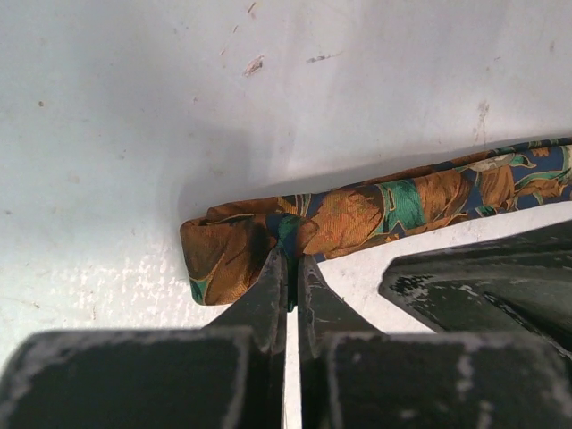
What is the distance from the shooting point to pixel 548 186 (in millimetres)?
253

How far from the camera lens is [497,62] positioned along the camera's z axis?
219mm

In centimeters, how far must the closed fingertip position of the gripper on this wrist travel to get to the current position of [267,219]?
2.1

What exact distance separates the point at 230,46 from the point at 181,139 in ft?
0.129

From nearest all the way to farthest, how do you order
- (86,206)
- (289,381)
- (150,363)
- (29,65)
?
(150,363) < (289,381) < (29,65) < (86,206)

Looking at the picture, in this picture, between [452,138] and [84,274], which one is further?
[452,138]

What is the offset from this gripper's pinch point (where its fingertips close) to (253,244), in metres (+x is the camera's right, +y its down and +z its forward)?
(-0.017, -0.006, 0.006)

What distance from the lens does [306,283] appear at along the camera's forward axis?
107mm

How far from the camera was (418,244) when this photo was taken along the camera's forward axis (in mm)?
239

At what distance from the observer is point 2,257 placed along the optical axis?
0.434 ft

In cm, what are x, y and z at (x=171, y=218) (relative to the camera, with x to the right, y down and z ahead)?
(-4.6, 0.2, 15.6)

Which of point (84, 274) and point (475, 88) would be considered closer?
point (84, 274)

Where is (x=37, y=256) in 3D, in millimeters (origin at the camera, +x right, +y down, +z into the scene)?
(-87, 15, 137)

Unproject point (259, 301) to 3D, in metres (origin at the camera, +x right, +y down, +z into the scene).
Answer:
(-0.006, 0.021, 0.094)

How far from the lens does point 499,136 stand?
0.798 ft

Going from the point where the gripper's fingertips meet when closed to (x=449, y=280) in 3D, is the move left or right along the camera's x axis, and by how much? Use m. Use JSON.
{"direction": "right", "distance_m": 0.050}

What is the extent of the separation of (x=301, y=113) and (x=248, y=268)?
2.81 inches

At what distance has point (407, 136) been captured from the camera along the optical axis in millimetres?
204

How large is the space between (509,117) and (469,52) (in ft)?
0.206

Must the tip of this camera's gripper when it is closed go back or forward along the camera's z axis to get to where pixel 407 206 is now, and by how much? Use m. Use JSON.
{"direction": "forward", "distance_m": 0.048}

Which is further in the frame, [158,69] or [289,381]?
[158,69]

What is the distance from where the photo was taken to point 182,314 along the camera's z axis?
17.3 cm

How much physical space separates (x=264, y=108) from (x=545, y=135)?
22.6 centimetres

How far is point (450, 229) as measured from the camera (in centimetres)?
25.0

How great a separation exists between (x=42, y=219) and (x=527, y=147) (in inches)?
10.89

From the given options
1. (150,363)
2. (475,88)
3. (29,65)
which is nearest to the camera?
(150,363)

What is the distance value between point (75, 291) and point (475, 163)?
218 mm
